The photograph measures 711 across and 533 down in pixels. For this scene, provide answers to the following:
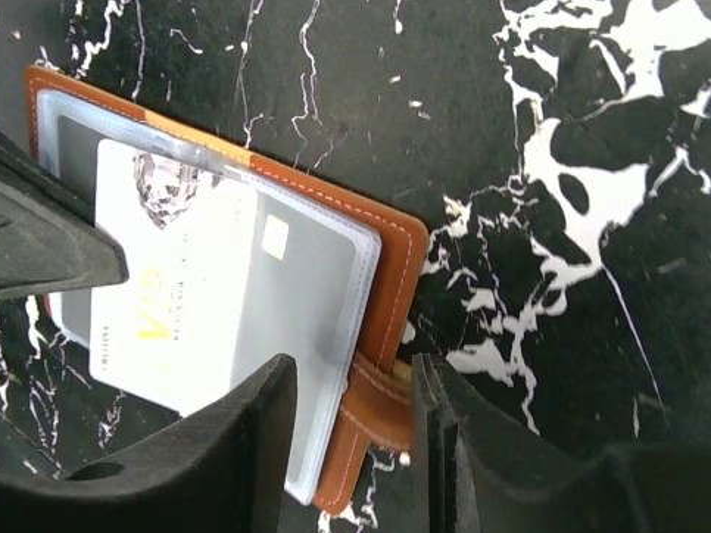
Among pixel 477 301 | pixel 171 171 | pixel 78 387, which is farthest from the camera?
pixel 78 387

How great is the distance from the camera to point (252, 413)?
10.1cm

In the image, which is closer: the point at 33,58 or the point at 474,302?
the point at 474,302

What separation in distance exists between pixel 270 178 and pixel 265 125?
1.5cm

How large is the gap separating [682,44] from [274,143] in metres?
0.103

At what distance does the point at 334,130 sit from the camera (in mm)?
154

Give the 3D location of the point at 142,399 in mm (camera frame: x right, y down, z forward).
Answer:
(-88, 55, 241)

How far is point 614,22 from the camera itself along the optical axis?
113mm

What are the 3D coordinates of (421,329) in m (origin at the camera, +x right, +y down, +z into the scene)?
(0.018, 0.017, 0.157)

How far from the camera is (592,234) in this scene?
0.414 feet

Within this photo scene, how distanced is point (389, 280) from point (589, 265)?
5.1 centimetres

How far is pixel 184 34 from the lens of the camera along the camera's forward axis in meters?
0.173

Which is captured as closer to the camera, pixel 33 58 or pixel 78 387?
pixel 33 58

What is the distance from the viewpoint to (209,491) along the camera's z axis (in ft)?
0.240

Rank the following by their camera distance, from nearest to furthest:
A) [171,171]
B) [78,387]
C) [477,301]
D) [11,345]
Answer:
[477,301] → [171,171] → [78,387] → [11,345]

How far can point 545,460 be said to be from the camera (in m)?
0.074

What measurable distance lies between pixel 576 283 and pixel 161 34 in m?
0.138

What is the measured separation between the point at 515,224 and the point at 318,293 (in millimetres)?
60

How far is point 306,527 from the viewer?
20.9 cm

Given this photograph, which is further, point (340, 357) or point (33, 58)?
point (33, 58)

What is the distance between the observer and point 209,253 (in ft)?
0.604

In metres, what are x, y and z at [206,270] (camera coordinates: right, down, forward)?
(-0.047, 0.001, 0.187)

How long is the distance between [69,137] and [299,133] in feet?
0.317
